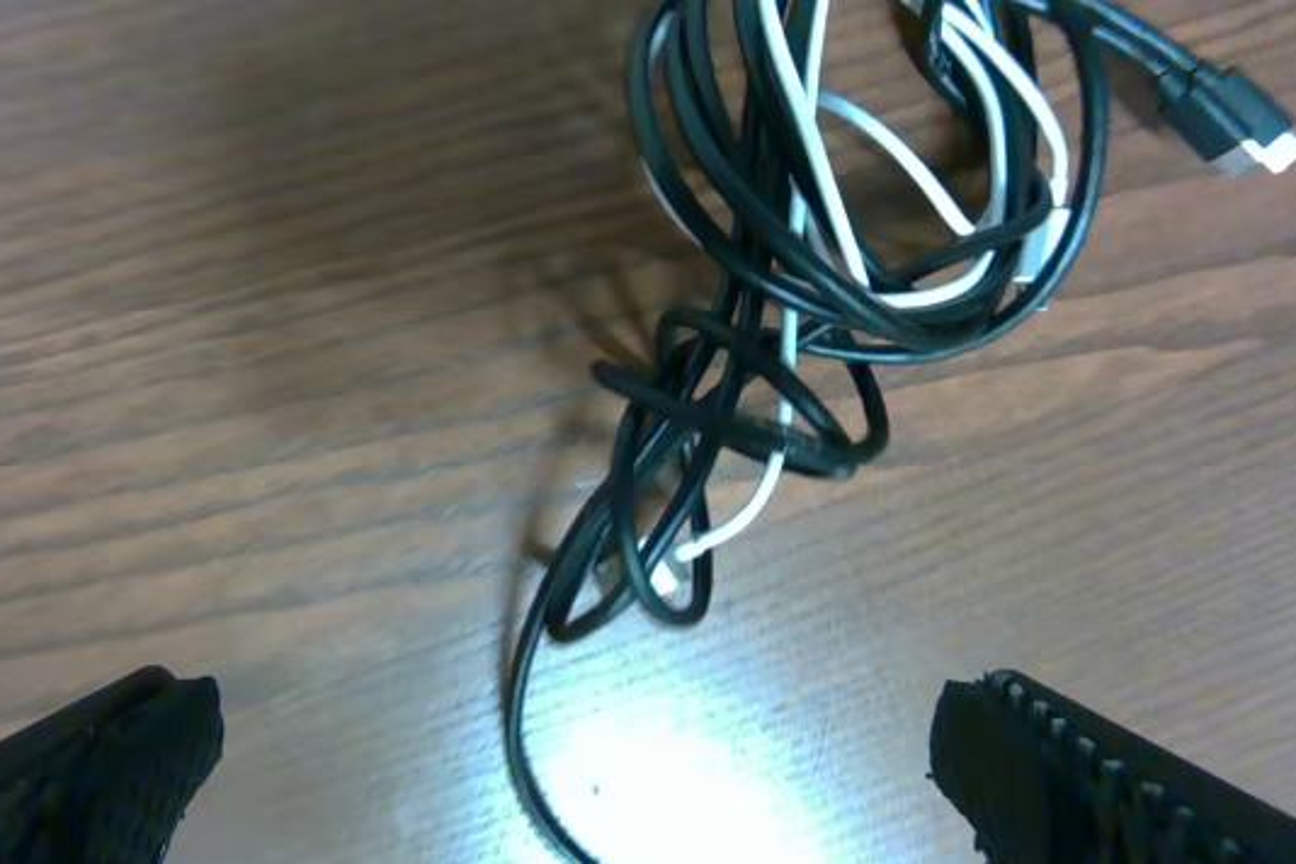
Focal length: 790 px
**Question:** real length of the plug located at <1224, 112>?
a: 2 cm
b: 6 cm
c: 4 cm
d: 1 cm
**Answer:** c

